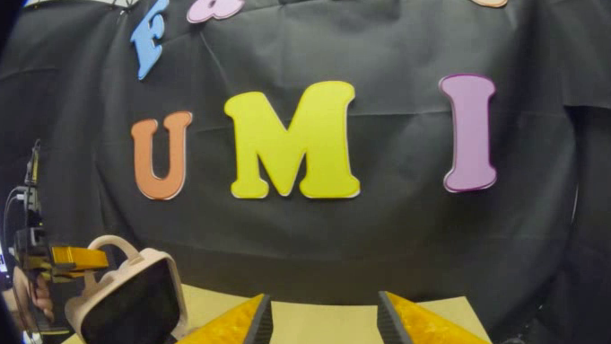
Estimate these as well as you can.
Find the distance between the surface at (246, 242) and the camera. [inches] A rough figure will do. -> Estimated at 32 inches.
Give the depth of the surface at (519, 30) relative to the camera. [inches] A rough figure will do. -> About 22 inches from the camera.
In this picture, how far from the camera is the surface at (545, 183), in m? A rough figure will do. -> Its depth is about 0.60 metres.
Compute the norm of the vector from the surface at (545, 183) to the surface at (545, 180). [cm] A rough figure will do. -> They're about 1 centimetre apart.
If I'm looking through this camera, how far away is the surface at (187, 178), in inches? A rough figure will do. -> About 34 inches from the camera.
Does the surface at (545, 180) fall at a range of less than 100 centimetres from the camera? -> Yes.
